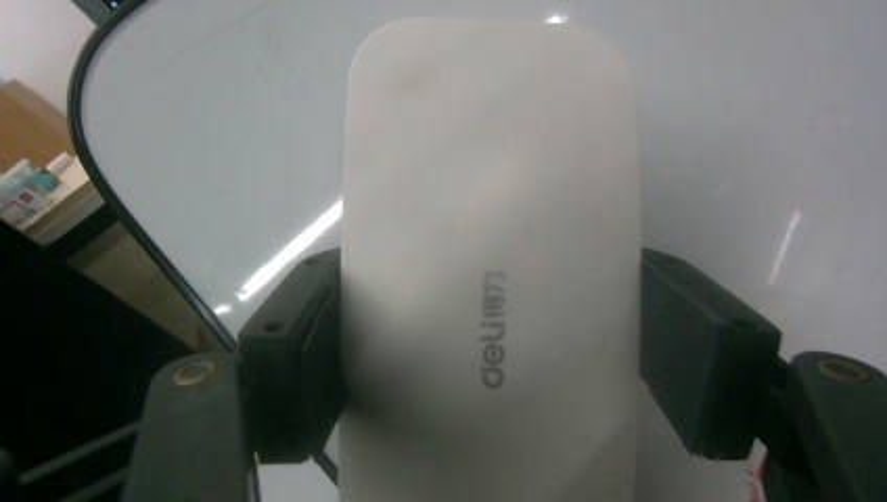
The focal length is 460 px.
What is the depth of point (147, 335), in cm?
106.7
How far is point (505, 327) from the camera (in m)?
0.090
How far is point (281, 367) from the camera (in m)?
0.068
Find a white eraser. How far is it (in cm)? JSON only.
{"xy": [490, 224], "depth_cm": 9.1}
